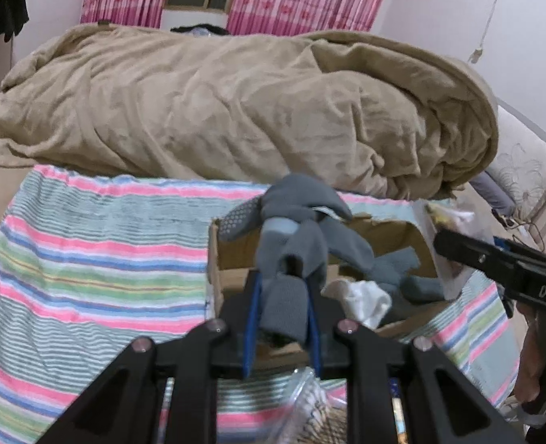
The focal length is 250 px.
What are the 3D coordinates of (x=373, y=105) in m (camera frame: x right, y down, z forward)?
(0.173, -0.202, 0.370)

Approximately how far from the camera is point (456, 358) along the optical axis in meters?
0.220

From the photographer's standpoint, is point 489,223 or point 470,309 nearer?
point 470,309

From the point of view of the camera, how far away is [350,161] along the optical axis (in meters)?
0.366

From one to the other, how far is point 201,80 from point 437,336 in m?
0.528

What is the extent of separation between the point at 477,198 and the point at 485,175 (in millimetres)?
246

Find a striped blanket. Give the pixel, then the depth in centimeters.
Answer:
(79,264), 20.2 centimeters

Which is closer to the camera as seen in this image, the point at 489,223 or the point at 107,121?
the point at 107,121

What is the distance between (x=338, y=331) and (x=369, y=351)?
0.044 feet

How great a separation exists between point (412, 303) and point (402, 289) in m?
0.021

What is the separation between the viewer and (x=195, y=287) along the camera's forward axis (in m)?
0.242

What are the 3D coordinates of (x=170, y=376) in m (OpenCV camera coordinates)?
(-0.033, 0.050, 0.064)

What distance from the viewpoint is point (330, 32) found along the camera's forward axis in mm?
424

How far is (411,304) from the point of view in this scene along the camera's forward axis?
0.754 ft

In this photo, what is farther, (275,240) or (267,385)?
(267,385)

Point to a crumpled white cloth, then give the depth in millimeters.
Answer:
(362, 300), 164 millimeters

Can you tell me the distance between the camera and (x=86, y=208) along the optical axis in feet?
0.767

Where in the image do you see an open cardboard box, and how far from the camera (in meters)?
[233,264], 0.248 meters

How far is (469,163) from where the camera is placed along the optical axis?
18.61 inches

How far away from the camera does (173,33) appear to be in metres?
0.483

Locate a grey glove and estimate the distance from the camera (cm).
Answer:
(294, 239), 11.7 cm
